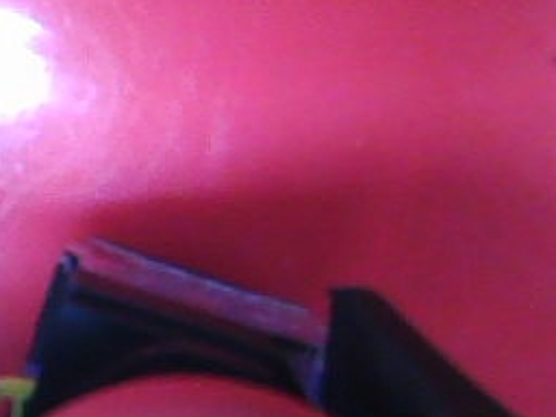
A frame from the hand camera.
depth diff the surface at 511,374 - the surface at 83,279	1.9 inches
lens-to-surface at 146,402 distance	3.1 inches
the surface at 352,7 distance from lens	6.0 inches
